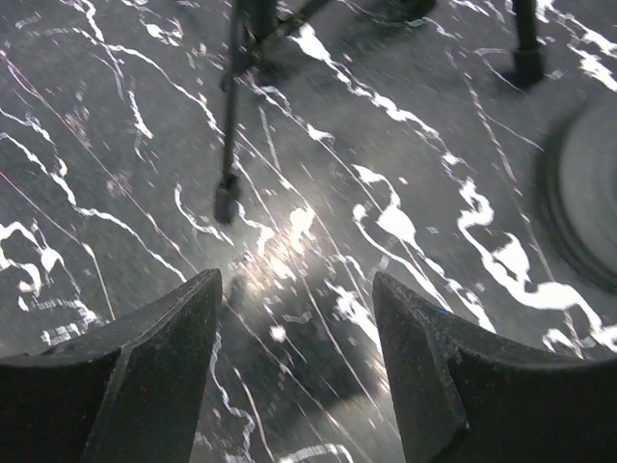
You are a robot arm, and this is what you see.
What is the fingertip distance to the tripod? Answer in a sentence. The gap between the jaw tips and the tripod is about 11.8cm.
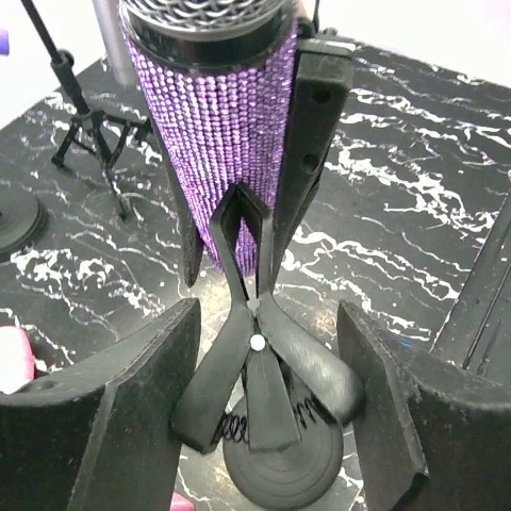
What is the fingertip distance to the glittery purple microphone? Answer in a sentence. The gap between the jaw tips and the glittery purple microphone is about 8.4cm.
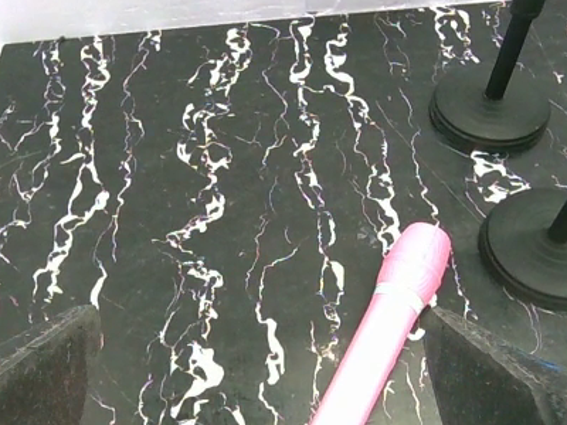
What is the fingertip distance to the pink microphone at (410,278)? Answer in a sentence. The gap between the jaw tips and the pink microphone is about 27.1cm.
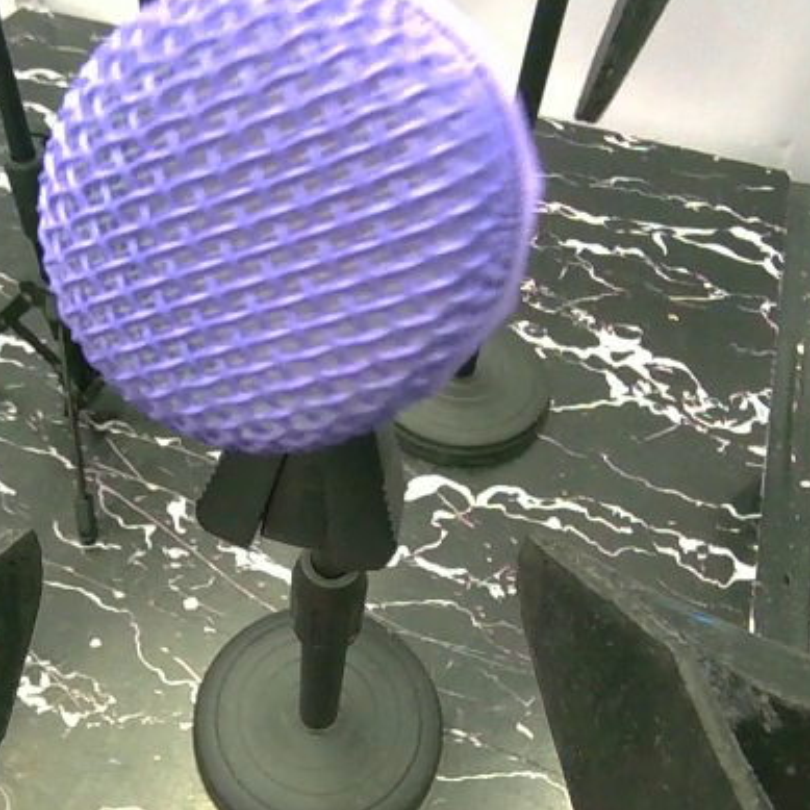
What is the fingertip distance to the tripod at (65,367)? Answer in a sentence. The gap between the jaw tips and the tripod at (65,367) is about 31.9cm.
